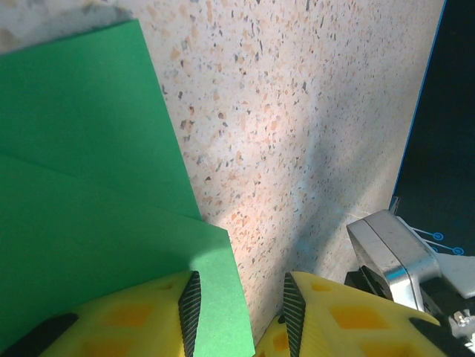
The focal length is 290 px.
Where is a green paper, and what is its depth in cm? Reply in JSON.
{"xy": [84, 115], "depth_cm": 5.6}
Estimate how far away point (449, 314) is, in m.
0.117
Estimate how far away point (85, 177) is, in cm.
6.0
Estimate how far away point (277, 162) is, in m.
0.129
